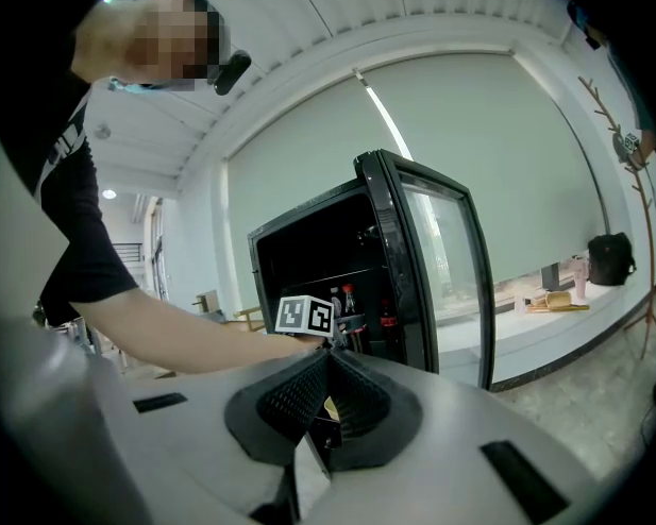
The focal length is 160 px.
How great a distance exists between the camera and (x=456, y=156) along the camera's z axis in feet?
2.40

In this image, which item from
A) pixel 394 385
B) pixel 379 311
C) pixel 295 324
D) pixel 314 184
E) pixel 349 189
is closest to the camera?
pixel 394 385

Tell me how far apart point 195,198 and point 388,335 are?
246.8cm

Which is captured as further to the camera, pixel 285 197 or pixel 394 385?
pixel 285 197

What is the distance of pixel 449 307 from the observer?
1.091 feet

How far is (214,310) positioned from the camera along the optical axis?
52.66 inches

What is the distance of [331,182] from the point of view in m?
1.08

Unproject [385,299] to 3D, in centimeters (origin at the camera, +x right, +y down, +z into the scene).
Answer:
(19.8, 12.6, 52.5)

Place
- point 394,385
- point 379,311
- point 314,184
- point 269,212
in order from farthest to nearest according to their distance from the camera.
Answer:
point 269,212 → point 314,184 → point 379,311 → point 394,385

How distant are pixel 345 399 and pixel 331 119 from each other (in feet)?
5.28

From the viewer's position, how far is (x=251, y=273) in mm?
1410

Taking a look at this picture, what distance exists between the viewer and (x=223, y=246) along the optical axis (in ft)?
4.87

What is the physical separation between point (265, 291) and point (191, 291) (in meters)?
2.05

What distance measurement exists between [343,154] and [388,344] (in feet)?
3.96

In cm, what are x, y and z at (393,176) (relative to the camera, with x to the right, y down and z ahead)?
(9.1, -12.0, 20.0)

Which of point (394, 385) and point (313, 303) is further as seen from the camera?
point (313, 303)

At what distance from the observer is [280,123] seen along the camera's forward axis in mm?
1293

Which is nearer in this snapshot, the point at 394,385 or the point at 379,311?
the point at 394,385

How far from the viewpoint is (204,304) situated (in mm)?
1376

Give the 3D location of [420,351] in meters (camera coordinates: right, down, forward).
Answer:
(0.129, 0.124, 0.187)

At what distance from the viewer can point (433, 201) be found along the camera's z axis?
1.003 ft

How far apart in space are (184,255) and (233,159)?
4.630ft

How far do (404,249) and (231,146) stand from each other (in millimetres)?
2261
